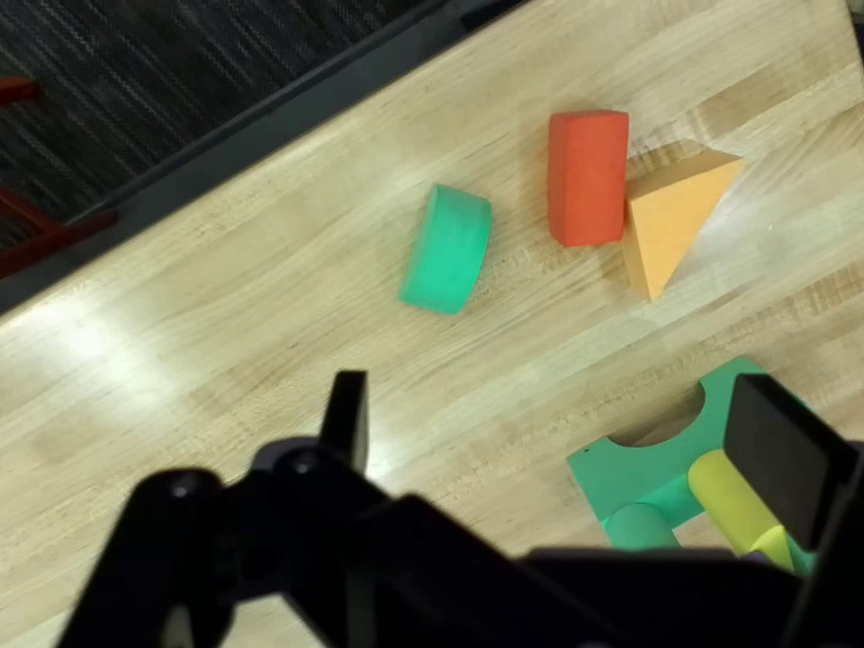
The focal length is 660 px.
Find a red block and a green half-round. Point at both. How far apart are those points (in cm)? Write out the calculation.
Red block: pixel (589, 178), depth ≈ 38.4 cm
Green half-round: pixel (445, 249), depth ≈ 39.3 cm
Difference across the image ≈ 9.2 cm
Depth difference = 39.3 - 38.4 = 0.9 cm
Total distance = √(difference across the image² + depth difference²) = √(9.2² + 0.9²) = 9.2 cm
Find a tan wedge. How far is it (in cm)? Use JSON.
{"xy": [676, 216], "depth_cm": 40.1}
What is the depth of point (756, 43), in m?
0.408
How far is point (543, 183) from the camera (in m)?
0.422
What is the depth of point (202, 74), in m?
1.291
